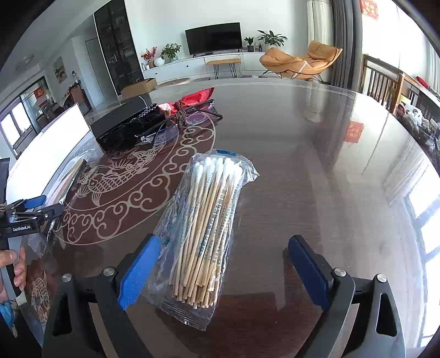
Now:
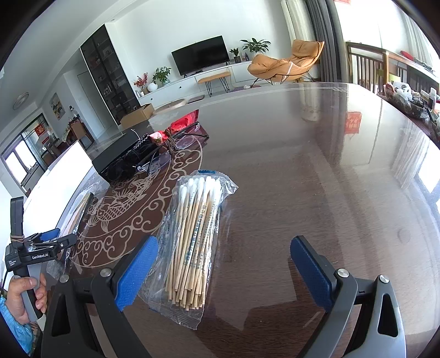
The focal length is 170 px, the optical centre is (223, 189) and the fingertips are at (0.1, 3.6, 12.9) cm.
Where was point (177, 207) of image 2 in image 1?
[191, 188]
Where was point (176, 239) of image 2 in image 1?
[188, 224]
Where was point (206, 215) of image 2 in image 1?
[225, 201]
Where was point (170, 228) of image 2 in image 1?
[179, 211]
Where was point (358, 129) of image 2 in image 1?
[358, 139]
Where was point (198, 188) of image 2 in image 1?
[218, 169]
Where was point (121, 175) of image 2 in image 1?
[121, 144]
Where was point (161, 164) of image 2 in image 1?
[167, 137]
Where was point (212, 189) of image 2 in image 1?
[233, 173]
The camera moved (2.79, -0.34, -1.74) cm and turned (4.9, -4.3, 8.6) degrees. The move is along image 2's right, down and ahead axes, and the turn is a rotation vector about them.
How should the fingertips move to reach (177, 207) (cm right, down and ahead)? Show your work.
Match in image 1: (191, 188)
Lens distortion: small
Without the rotation = (191, 188) rotated by (-4.9, 4.3, -8.6) degrees = (205, 206)
Shift in x = 205 - 177 = 28 px
Pixels from centre = 205 - 223 = -18 px
Depth = (focal length × move right - pixels from centre × move ahead) / shift = (170 × 2.79 - (-18) × (-1.74)) / 28 = (474.3 - 31.32) / 28 = 442.98 / 28 = 15.8 cm
Right of the camera = (x - centre x) × depth / focal length = (177 - 223) × 15.8 / 170 = -4.3 cm
Down from the camera = (y - centre y) × depth / focal length = (207 - 189) × 15.8 / 170 = 1.7 cm
Offset = (right, down, depth) - fingertips = (-4.3, 1.7, 15.8) - (0.1, 3.6, 12.9) = (-4.4, -1.9, 2.9) cm
Is that point where the fingertips would close? no
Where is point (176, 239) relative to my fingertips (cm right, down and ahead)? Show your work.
Match in image 1: (188, 224)
Lens distortion: small
Without the rotation = (188, 224) rotated by (-4.9, 4.3, -8.6) degrees = (207, 243)
Shift in x = 207 - 176 = 31 px
Pixels from centre = 207 - 223 = -16 px
Depth = (focal length × move right - pixels from centre × move ahead) / shift = (170 × 2.79 - (-16) × (-1.74)) / 31 = (474.3 - 27.84) / 31 = 446.46 / 31 = 14.4 cm
Right of the camera ≈ -4.2 cm
Down from the camera ≈ 4.5 cm
Offset = (right, down, depth) - fingertips = (-4.2, 4.5, 14.4) - (0.1, 3.6, 12.9) = (-4.3, 0.9, 1.5) cm
Is that point where the fingertips would close? maybe
